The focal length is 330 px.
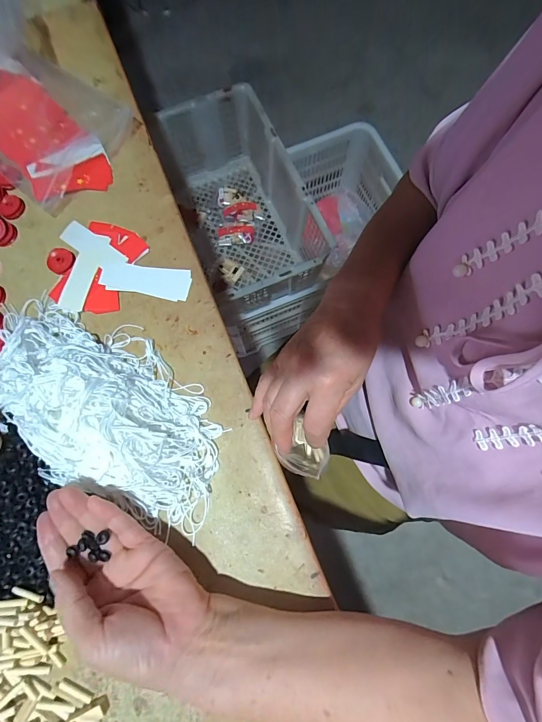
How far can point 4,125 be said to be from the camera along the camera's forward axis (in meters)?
0.379

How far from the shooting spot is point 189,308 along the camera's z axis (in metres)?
0.345

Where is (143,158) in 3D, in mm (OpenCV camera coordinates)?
(-143, -226, 368)

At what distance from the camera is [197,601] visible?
9.65 inches

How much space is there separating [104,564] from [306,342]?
24.1 cm

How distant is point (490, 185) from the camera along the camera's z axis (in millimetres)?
232

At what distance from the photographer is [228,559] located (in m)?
0.293

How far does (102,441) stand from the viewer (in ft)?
0.920

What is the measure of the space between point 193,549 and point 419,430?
0.781 feet

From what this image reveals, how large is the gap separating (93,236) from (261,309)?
0.462 metres

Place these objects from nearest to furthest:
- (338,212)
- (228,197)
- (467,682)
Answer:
1. (467,682)
2. (228,197)
3. (338,212)

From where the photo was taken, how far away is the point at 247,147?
78.7 cm

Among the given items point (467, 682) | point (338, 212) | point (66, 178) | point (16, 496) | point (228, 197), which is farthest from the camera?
point (338, 212)

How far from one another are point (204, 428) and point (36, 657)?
22.9cm

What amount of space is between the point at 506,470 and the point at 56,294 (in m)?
0.442

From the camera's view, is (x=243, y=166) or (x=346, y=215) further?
(x=346, y=215)

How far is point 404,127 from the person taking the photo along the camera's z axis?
3.811ft

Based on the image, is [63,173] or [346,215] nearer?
[63,173]

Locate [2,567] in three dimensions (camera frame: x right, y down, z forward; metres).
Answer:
(-0.235, 0.181, 0.288)

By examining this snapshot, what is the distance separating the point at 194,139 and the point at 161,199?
0.474 metres

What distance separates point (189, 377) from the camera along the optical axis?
0.331 m

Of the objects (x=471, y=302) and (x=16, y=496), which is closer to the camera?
(x=471, y=302)

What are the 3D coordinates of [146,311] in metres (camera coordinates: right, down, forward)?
(-0.132, -0.052, 0.349)
